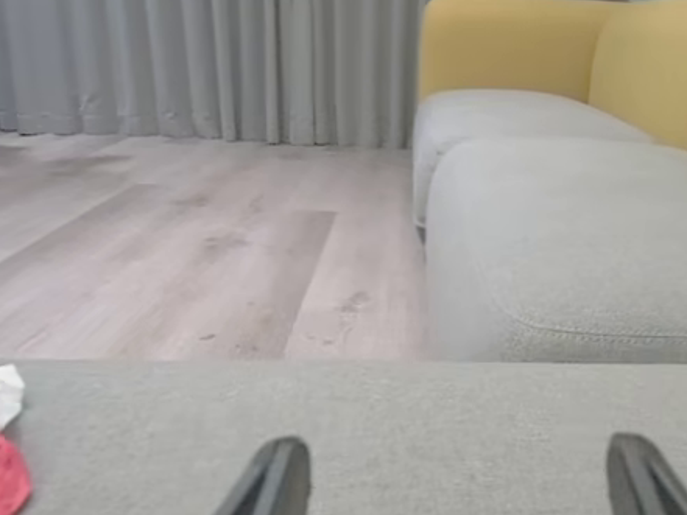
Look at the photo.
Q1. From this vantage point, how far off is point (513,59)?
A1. About 2807 mm

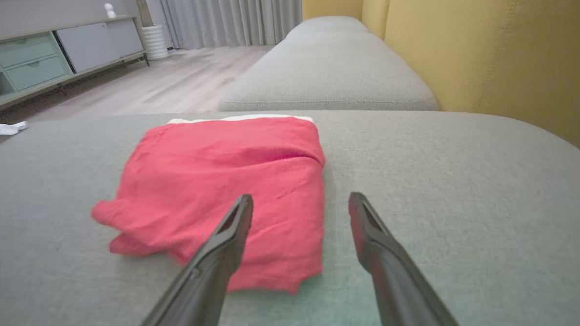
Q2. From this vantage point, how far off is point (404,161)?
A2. About 265 mm

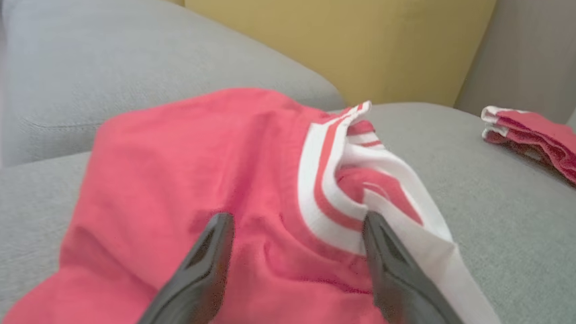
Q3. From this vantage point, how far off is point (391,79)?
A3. About 677 mm

